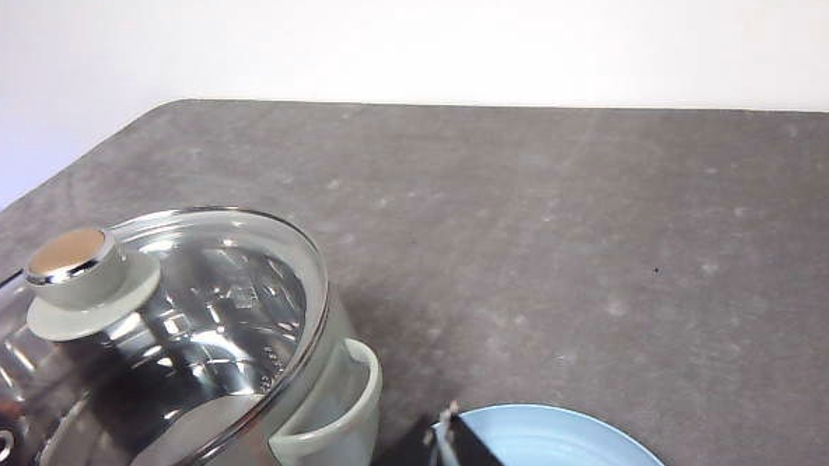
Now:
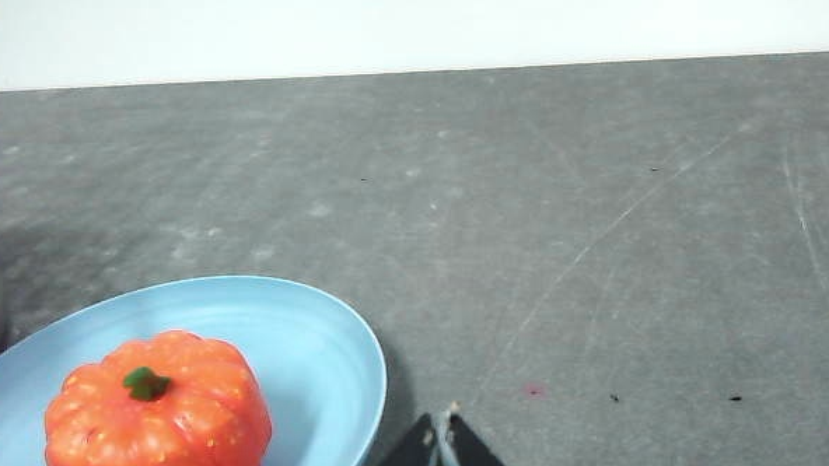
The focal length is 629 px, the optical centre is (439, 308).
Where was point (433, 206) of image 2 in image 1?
[735, 321]
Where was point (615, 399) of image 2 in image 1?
out of view
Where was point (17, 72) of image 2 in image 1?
[323, 85]
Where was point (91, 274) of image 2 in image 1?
[424, 355]
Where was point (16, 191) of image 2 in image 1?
[346, 239]
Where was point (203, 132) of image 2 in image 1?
[494, 181]
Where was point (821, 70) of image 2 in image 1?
out of view
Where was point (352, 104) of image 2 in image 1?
[637, 154]
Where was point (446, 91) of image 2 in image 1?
[741, 144]
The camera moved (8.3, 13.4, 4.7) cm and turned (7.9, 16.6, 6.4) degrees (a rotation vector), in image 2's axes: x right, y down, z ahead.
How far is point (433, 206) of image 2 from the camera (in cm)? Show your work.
Same point in image 1: (735, 321)
Lens distortion: small
Corrected for the turn = (735, 321) rotated by (-7.9, -16.6, -6.4) degrees = (540, 383)
Shift in y = 383 - 206 = 177 px
Pixels from centre = 383 - 308 = 75 px
Depth = (focal length * move down - pixels from centre * move ahead) / shift = (629 * 13.4 - 75 * 4.7) / 177 = (8428.6 - 352.5) / 177 = 8076.1 / 177 = 45.6 cm
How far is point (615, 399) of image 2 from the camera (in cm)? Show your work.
Same point in image 1: out of view, so can't triangulate
Depth ~ 29.0 cm
